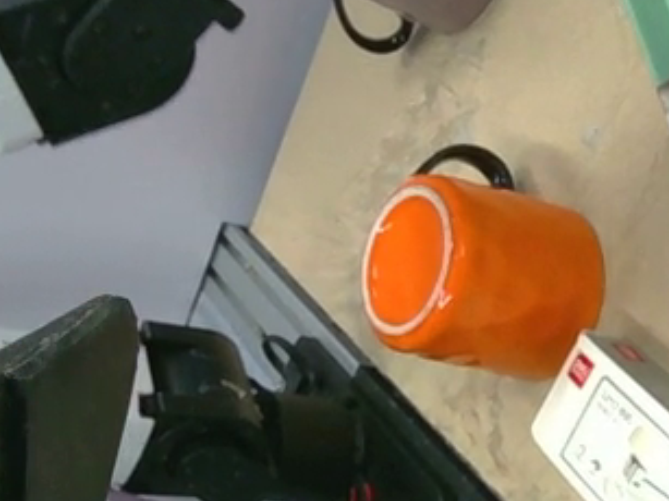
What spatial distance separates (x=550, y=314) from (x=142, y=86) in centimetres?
20.3

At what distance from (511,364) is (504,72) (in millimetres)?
184

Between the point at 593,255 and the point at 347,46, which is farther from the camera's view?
the point at 347,46

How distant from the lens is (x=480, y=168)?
501 mm

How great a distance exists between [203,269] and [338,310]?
22.1 centimetres

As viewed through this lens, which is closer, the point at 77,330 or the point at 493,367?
the point at 77,330

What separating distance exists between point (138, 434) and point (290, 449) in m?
0.094

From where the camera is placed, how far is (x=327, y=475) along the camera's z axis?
0.538 metres

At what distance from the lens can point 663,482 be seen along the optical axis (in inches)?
13.58

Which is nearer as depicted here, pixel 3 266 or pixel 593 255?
pixel 593 255

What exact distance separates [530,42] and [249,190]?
1.155 ft

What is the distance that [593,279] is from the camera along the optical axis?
0.435 meters

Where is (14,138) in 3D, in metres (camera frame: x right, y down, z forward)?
(-0.116, -0.041, 0.357)

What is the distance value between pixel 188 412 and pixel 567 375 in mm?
187

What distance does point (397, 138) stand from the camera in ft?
2.030

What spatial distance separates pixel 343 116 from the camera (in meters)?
0.690

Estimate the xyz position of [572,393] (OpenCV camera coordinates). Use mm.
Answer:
(101, 60, 394)

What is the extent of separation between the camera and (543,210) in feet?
1.440

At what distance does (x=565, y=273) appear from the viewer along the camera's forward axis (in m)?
0.427

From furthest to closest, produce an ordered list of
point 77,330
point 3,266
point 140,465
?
1. point 3,266
2. point 140,465
3. point 77,330

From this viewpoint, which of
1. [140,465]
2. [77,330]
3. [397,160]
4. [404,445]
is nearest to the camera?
[77,330]

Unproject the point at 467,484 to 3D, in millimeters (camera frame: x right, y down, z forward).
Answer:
(69, 120, 487)

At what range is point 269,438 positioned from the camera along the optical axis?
52.2 centimetres
